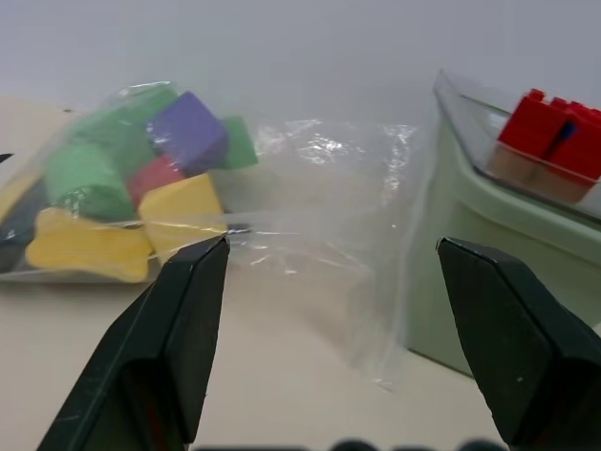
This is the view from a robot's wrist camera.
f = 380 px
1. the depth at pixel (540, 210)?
204 millimetres.
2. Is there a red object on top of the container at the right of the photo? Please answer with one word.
Yes
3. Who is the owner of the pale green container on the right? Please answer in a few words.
Cannot be determined from the photo.
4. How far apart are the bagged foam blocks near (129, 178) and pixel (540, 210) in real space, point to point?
248 millimetres.
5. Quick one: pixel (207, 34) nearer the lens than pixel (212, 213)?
No.
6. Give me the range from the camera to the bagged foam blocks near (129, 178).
249 millimetres.
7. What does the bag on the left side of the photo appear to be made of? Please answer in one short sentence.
The bag appears to be made of clear, flexible plastic.
